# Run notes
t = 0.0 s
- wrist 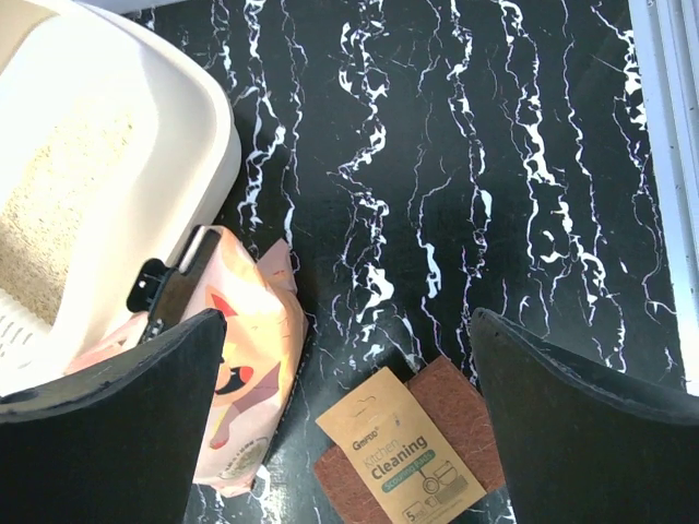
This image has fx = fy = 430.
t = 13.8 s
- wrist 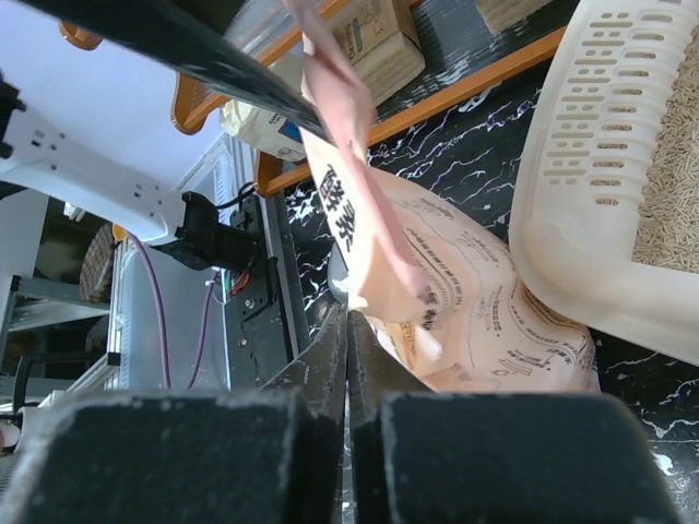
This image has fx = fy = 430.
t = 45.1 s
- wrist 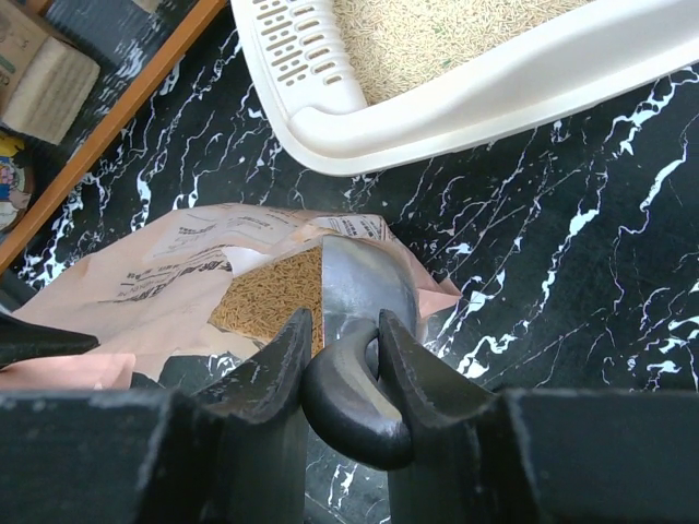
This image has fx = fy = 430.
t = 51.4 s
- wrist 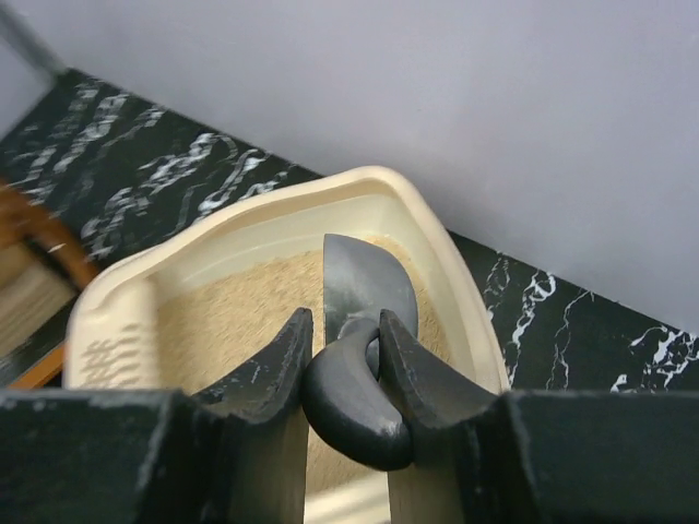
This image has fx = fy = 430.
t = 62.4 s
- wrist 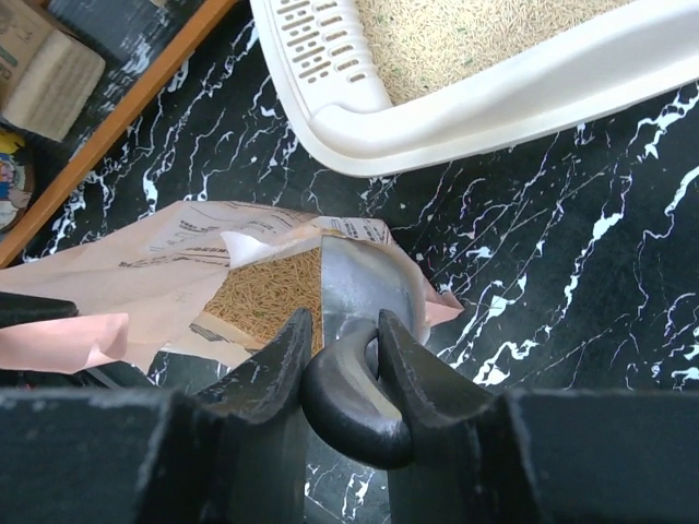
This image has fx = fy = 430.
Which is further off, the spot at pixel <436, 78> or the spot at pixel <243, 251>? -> spot at pixel <436, 78>
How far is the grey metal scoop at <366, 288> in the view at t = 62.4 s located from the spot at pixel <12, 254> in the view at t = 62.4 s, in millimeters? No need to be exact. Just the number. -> 484
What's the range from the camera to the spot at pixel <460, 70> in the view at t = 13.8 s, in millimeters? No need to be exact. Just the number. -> 464
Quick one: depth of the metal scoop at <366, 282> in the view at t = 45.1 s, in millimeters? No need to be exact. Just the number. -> 173
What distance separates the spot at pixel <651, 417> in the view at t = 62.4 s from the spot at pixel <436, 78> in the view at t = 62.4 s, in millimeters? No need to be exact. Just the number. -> 386
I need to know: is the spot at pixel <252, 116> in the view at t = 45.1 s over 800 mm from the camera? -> No
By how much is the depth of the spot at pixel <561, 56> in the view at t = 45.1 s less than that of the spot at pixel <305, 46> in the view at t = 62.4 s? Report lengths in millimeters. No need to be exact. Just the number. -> 70
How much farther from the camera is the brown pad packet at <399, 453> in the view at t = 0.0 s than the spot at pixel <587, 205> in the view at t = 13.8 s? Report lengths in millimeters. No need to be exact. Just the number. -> 89
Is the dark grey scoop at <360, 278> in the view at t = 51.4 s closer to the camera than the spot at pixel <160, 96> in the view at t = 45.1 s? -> Yes
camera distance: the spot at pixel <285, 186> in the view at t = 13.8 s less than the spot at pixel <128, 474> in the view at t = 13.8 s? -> No
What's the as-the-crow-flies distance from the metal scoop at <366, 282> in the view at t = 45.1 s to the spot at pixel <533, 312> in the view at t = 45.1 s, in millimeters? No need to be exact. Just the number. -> 251
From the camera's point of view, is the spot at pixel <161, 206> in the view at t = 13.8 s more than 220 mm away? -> Yes
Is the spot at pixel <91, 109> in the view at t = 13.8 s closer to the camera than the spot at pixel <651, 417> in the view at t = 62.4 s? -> No
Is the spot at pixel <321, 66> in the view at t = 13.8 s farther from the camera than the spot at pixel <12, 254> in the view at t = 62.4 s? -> No
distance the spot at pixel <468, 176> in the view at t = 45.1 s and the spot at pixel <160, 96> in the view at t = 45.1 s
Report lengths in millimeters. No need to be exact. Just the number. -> 336
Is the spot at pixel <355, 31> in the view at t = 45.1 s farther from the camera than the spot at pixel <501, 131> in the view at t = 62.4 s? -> Yes
